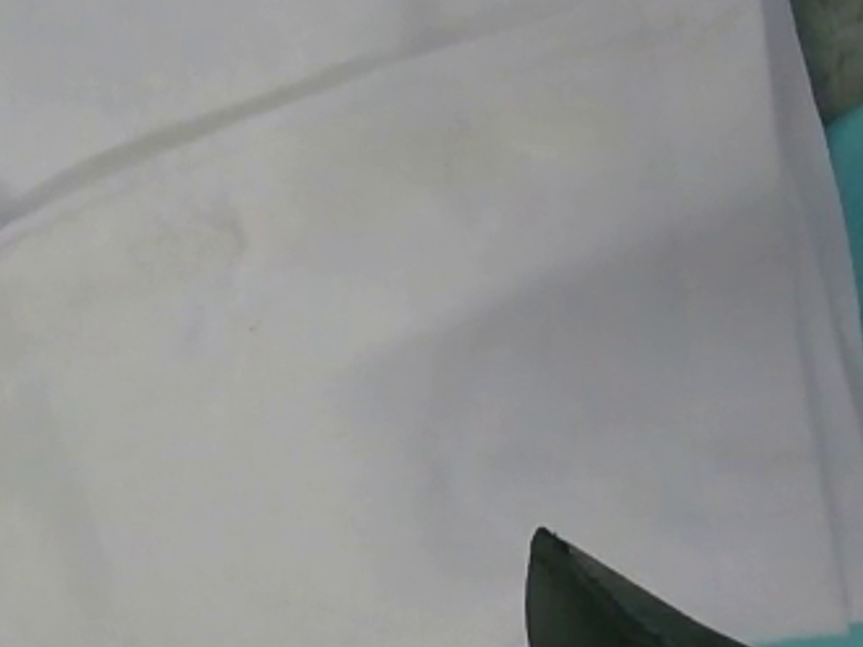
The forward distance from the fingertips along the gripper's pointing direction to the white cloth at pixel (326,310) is 101 millimetres.
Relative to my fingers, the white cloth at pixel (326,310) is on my right.
